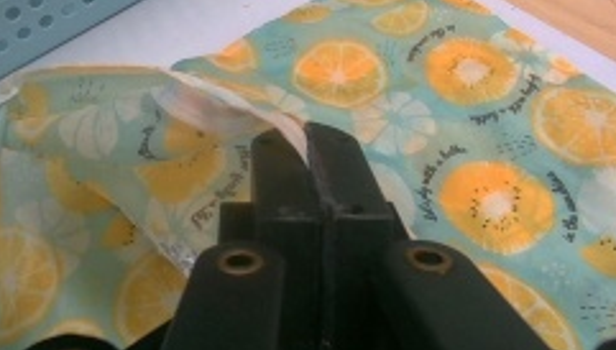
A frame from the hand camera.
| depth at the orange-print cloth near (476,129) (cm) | 28.4 |
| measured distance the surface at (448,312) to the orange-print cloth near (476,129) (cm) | 23.2 |
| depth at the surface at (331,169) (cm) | 9.8 |
